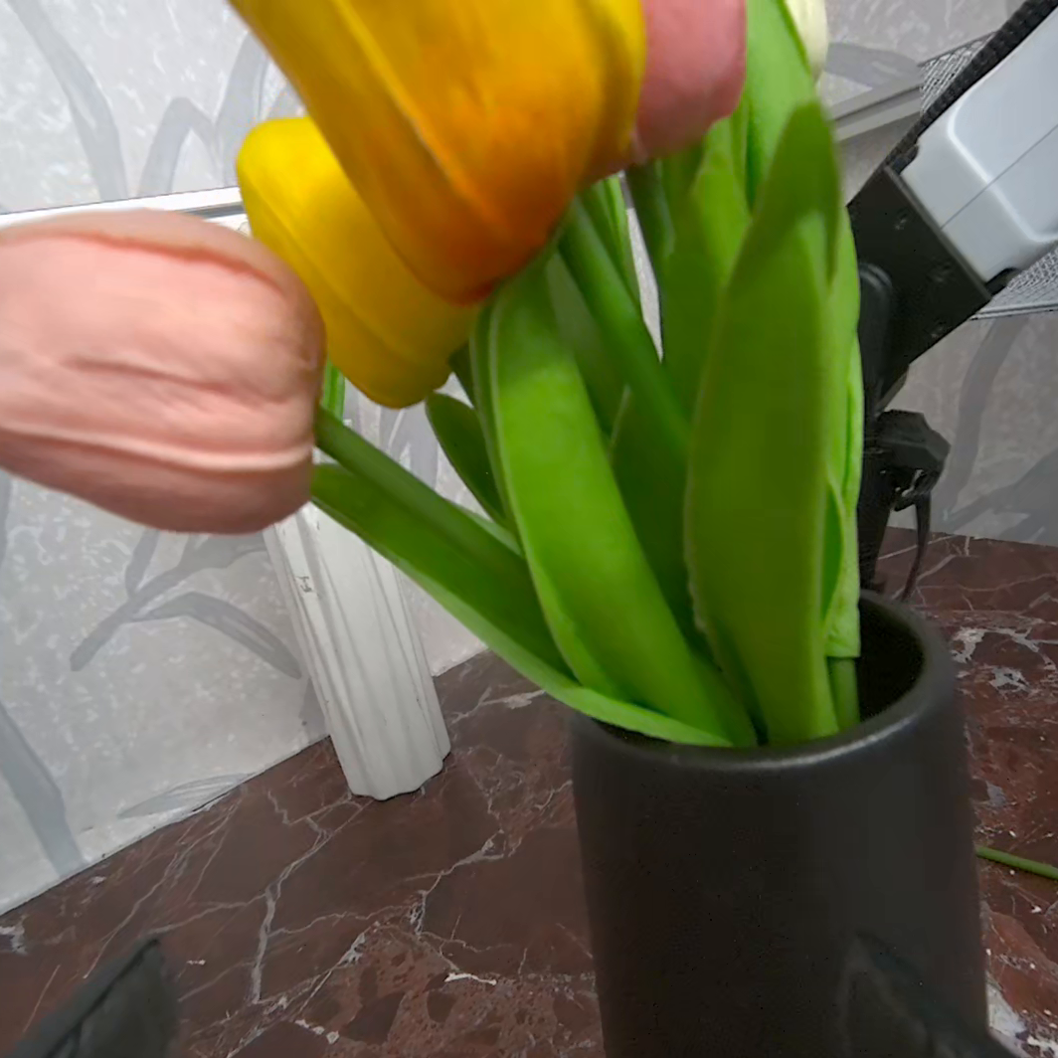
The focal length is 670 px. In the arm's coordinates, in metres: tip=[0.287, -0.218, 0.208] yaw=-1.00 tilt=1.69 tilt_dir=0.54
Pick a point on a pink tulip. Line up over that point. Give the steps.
Pink tulip: at (115, 366)
Going straight down, the gripper lands: below the picture
Offset right in the picture ≈ -0.024 m
Offset up in the picture ≈ 0.006 m
Picture right, in the arm's axes = (cos(yaw), sin(yaw)) = (cos(-1.00), sin(-1.00)) = (0.540, -0.841)
Picture up, in the arm's axes = (-sin(yaw), cos(yaw)) = (0.841, 0.540)
Move = offset right × picture right + offset up × picture up = -0.024 × (0.540, -0.841) + 0.006 × (0.841, 0.540) = (-0.008, 0.023) m
Target = tip + move = (0.287, -0.218) + (-0.008, 0.023) = (0.279, -0.195) m
Distance to move = √((-0.008)² + 0.023²) = 0.024 m
Already lined up (within 0.02 m)? 0.024 ≥ 0.02, so no
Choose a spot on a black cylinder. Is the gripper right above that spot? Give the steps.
Black cylinder: at (752, 855)
Going straight down, the gripper lands: below the picture
Offset right in the picture ≈ 0.041 m
Offset up in the picture ≈ 0.014 m
Picture right, in the arm's axes = (cos(yaw), sin(yaw)) = (cos(-1.00), sin(-1.00)) = (0.540, -0.841)
Picture up, in the arm's axes = (-sin(yaw), cos(yaw)) = (0.841, 0.540)
Move = offset right × picture right + offset up × picture up = 0.041 × (0.540, -0.841) + 0.014 × (0.841, 0.540) = (0.034, -0.027) m
Target = tip + move = (0.287, -0.218) + (0.034, -0.027) = (0.321, -0.245) m
Distance to move = √(0.034² + (-0.027)²) = 0.043 m
Lined up (within 0.02 m)? 0.043 ≥ 0.02, so no
